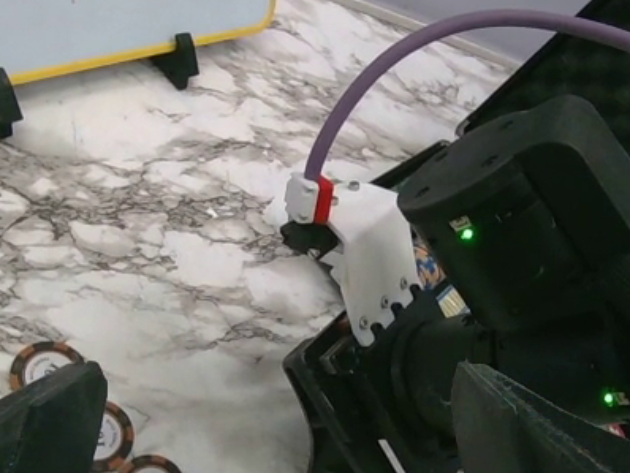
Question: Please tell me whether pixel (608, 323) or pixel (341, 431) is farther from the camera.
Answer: pixel (341, 431)

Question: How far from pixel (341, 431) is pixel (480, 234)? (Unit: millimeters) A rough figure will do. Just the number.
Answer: 126

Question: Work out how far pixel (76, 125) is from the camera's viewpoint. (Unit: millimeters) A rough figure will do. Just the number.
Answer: 424

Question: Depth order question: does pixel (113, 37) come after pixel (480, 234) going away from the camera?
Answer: yes

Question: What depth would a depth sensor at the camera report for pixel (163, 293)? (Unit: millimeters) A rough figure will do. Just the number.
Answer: 386

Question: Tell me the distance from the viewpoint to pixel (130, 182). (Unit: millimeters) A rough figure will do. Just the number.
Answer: 420

